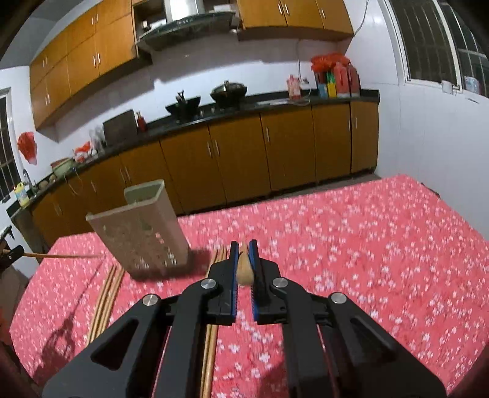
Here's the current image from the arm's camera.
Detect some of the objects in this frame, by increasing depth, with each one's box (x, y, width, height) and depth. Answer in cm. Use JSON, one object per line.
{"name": "wooden cabinet", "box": [119, 142, 64, 72], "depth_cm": 129.1}
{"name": "wooden cabinet", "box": [350, 101, 28, 72], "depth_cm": 129.9}
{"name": "wooden cabinet", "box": [161, 126, 65, 86], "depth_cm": 132.3}
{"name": "wooden cabinet", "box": [209, 115, 61, 87], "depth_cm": 133.5}
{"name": "wooden cabinet", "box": [261, 107, 54, 83], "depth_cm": 133.7}
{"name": "wooden cabinet", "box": [312, 104, 39, 78], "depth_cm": 136.0}
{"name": "red plastic bag", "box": [311, 52, 40, 21], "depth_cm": 137.8}

